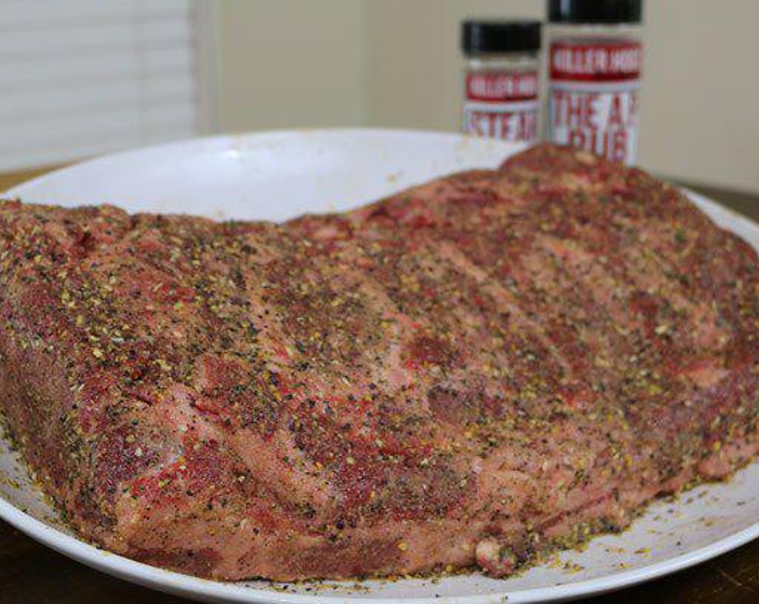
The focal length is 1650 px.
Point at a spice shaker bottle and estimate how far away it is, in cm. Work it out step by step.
Pixel: (501, 80)
Endpoints: (499, 22), (502, 139)
Apparent size = sqrt((502 - 499)^2 + (139 - 22)^2) = 117 px
Actual size ≈ 7.3 cm
Depth = focal length * actual size / apparent size = 1650 * 7.3 / 117 = 102.9 cm
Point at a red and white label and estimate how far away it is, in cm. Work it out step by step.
Pixel: (595, 96)
Endpoints: (587, 42), (604, 156)
Apparent size = sqrt((604 - 587)^2 + (156 - 42)^2) = 115 px
Actual size ≈ 7.1 cm
Depth = focal length * actual size / apparent size = 1650 * 7.1 / 115 = 101.9 cm
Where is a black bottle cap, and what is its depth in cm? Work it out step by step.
Pixel: (500, 36)
Endpoints: (461, 37), (539, 35)
Apparent size = sqrt((539 - 461)^2 + (37 - 35)^2) = 78 px
Actual size ≈ 4.8 cm
Depth = focal length * actual size / apparent size = 1650 * 4.8 / 78 = 101.5 cm
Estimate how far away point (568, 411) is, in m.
0.757
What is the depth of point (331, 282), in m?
0.766
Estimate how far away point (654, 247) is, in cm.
83.0
